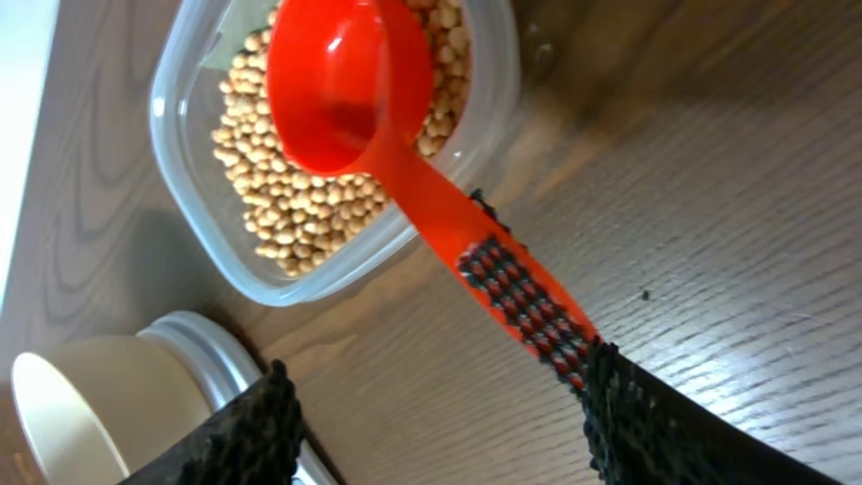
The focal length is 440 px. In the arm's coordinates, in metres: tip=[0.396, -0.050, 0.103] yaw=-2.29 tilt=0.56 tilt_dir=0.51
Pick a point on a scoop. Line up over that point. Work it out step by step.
Scoop: at (348, 72)
Going straight down, the gripper lands at: (561, 265)
Error right in the image ≈ -0.071 m
Error up in the image ≈ 0.077 m
Image right, in the arm's axes = (cos(yaw), sin(yaw)) = (cos(-2.29), sin(-2.29)) = (-0.659, -0.752)
Image up, in the arm's axes = (-sin(yaw), cos(yaw)) = (0.752, -0.659)
Move = error right · image right + error up · image up = -0.071 · (-0.659, -0.752) + 0.077 · (0.752, -0.659) = (0.105, 0.003) m
New position = tip + move = (0.396, -0.050) + (0.105, 0.003) = (0.501, -0.047) m
Length of the move = √(0.105² + 0.003²) = 0.105 m
Lined up already (within 0.02 m)? 0.105 ≥ 0.02, so no
